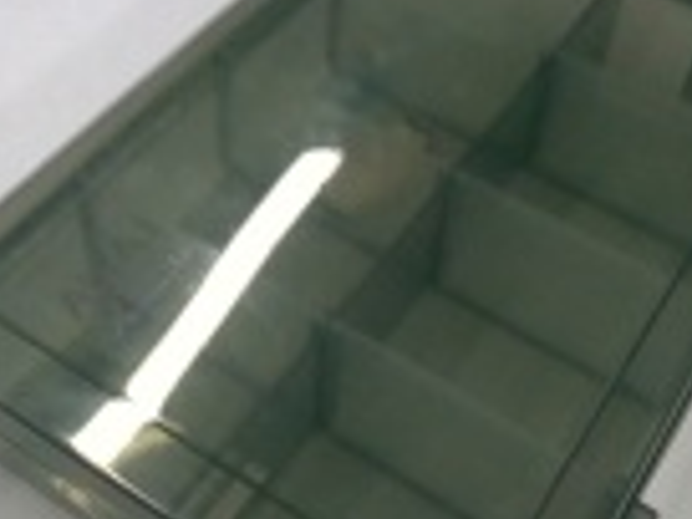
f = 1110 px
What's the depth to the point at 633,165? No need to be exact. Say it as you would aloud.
twenty-seven centimetres
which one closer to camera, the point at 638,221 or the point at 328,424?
the point at 328,424
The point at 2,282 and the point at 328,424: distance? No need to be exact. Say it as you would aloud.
seven centimetres
